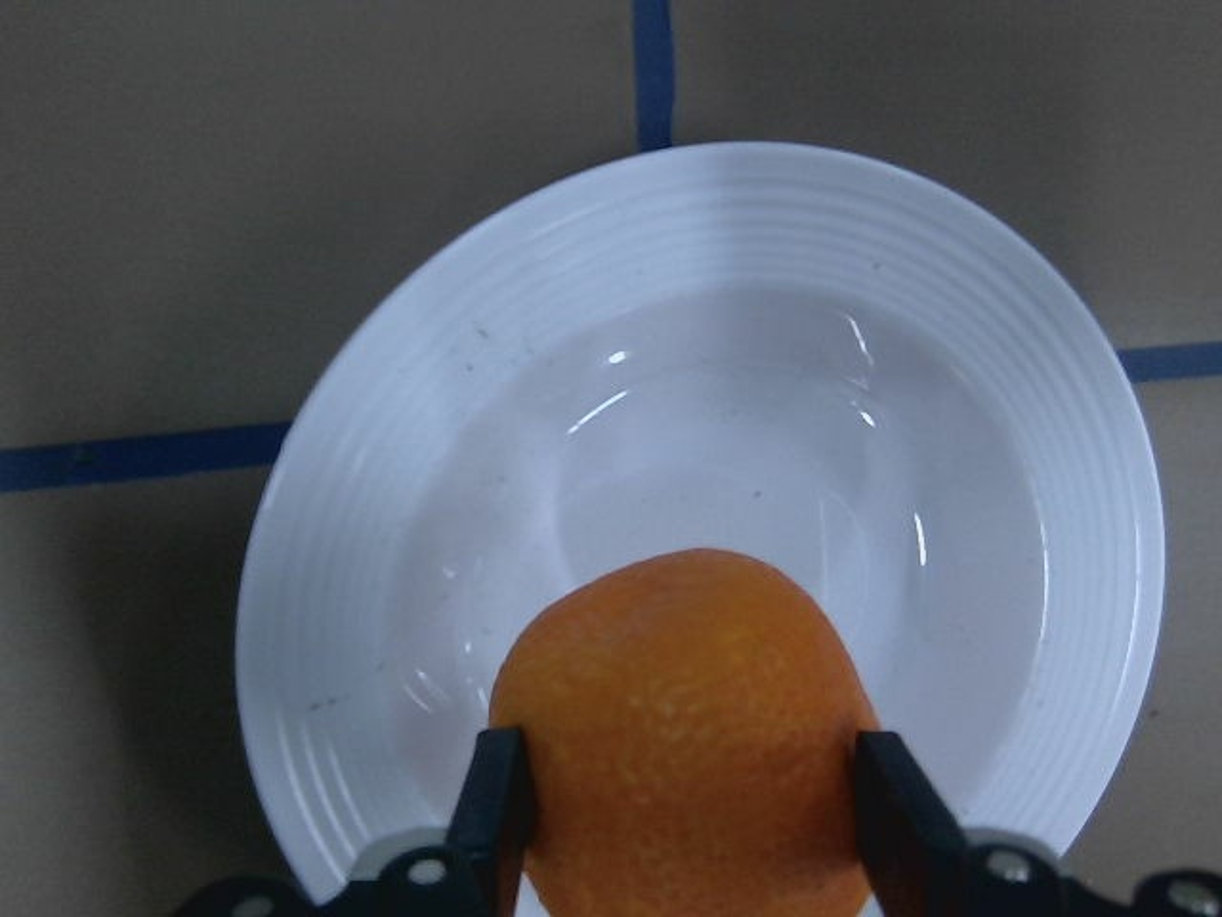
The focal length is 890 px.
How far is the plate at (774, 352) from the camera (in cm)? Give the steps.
Physical size ≈ 21.1 cm
Edge pixels: (251, 538), (1156, 480)
Apparent size = √((1156 − 251)² + (538 − 480)²) = 907 px
Distance from the camera = focal length × physical size ÷ apparent size = 890 × 21.1 ÷ 907 = 20.7 cm
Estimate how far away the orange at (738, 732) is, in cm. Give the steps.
Physical size ≈ 5.7 cm
Edge pixels: (524, 732), (856, 732)
Apparent size = 856 − 524 = 332 px
Distance from the camera = focal length × physical size ÷ apparent size = 890 × 5.7 ÷ 332 = 15.3 cm
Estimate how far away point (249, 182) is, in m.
0.200
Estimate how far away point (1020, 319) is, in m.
0.206
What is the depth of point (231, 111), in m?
0.197
